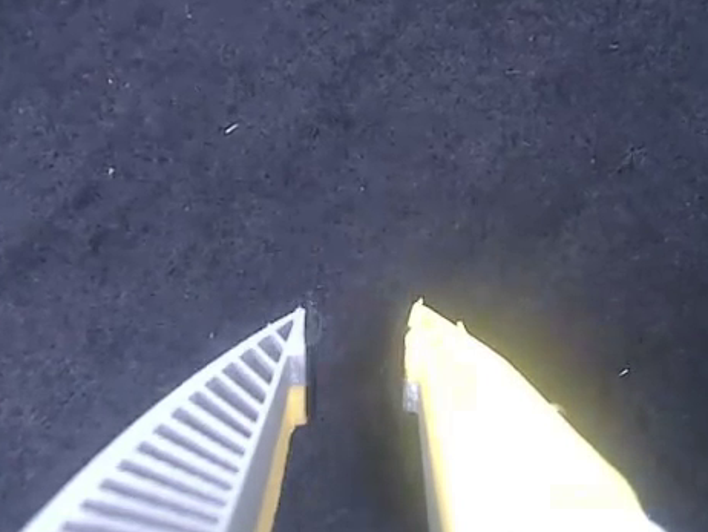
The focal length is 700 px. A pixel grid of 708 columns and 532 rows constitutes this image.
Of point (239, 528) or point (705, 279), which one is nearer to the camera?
point (239, 528)

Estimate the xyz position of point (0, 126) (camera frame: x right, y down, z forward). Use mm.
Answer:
(-73, -29, 146)

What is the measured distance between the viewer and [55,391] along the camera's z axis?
0.478ft

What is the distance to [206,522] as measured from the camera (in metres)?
0.084

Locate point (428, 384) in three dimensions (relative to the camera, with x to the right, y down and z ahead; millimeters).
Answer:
(12, 19, 112)

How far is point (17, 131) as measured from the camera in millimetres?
146

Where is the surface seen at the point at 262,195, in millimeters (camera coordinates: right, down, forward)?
(-19, -15, 147)

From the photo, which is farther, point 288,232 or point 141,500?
point 288,232

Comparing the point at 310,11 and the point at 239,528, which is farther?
the point at 310,11

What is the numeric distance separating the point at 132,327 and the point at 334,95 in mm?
64

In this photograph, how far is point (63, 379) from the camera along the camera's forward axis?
14.6 cm

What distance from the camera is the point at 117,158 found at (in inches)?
5.78

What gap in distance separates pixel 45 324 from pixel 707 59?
15.2 centimetres

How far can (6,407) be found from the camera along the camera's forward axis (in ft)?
0.478

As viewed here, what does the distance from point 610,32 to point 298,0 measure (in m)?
0.069

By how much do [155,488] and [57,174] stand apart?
0.269 feet

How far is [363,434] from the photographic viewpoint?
0.147 m

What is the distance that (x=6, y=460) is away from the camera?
14.5cm

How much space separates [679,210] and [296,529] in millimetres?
106

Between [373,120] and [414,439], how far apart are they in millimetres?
68

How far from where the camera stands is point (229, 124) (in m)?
0.147
